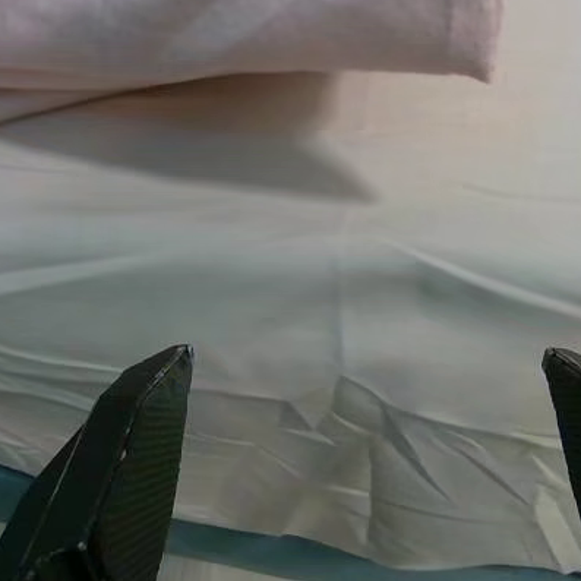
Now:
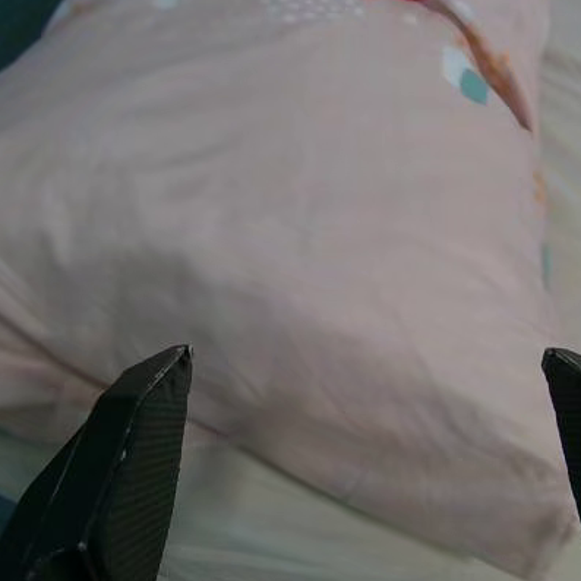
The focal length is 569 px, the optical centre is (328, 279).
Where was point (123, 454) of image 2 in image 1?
on the gripper
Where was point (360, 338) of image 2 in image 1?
out of view
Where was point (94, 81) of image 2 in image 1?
out of view
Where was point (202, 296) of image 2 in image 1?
out of view
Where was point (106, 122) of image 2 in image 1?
out of view
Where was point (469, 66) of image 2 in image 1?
out of view
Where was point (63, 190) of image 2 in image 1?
out of view
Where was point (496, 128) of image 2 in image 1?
out of view
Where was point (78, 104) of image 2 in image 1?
out of view
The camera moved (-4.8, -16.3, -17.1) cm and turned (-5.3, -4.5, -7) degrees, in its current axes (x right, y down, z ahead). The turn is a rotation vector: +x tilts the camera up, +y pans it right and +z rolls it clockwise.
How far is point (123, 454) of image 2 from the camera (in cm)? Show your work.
Same point in image 1: it moves with the camera, so can't triangulate
Depth by eye ≈ 7.5 cm
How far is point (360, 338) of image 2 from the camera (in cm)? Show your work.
Same point in image 1: out of view, so can't triangulate
Depth by eye ≈ 21.6 cm
